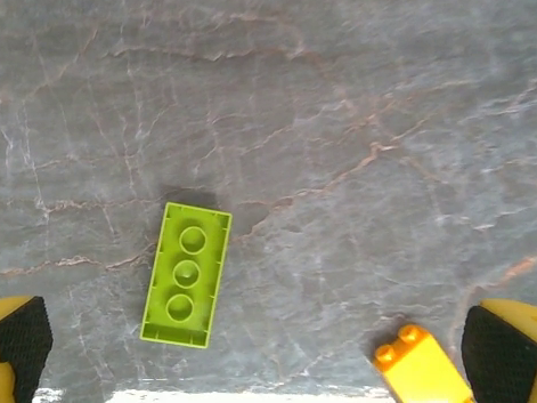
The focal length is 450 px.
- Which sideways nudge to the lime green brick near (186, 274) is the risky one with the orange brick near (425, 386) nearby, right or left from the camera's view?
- Right.
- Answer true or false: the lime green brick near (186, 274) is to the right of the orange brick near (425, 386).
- False.
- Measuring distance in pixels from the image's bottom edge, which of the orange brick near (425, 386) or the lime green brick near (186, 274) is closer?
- The orange brick.
